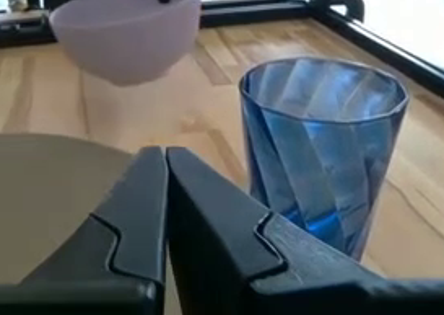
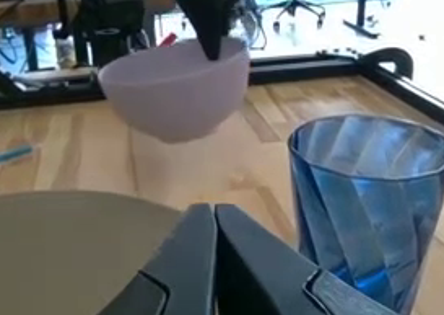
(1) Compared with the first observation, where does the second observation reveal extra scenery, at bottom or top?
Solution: top
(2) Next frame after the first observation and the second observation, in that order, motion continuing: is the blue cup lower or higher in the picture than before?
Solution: lower
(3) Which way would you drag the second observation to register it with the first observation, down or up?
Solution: up
